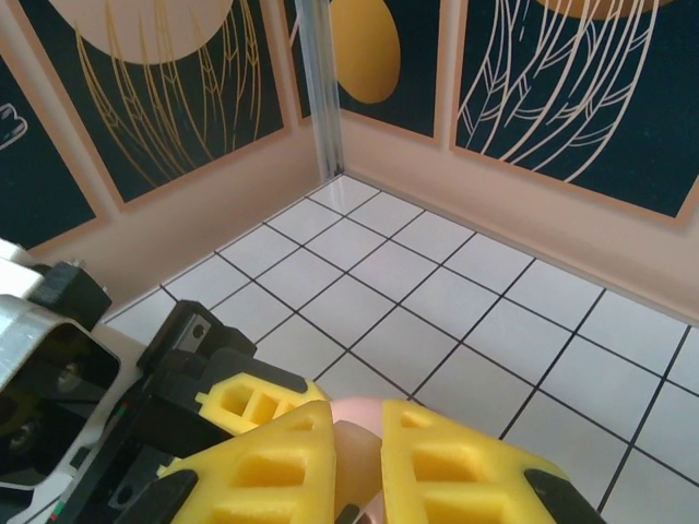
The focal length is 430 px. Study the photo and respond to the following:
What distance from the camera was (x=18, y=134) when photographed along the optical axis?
1.675 ft

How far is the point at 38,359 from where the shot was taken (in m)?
0.108

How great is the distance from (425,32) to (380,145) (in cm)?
22.5

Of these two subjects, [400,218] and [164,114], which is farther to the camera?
[400,218]

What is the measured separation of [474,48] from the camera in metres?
0.568

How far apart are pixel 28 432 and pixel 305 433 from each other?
8.5cm

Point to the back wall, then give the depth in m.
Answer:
(524, 218), 0.657 m

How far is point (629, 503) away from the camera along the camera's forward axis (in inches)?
15.34

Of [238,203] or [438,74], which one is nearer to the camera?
[438,74]

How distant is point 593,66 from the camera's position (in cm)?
48.2

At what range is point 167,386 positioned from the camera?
15.7cm

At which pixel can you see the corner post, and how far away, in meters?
(318, 88), 0.786 meters

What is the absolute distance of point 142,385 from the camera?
16.5 centimetres

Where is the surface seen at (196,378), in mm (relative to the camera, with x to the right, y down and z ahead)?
(-57, 41, 159)

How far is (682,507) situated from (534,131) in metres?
0.441

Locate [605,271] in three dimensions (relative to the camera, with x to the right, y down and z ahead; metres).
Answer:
(0.362, 0.007, 0.604)

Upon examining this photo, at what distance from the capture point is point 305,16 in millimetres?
705

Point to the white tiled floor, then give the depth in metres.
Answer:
(437, 296), 0.597 metres

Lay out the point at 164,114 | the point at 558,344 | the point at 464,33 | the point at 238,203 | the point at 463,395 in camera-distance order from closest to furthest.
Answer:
the point at 463,395 < the point at 558,344 < the point at 464,33 < the point at 164,114 < the point at 238,203

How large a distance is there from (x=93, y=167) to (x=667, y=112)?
70.3 centimetres
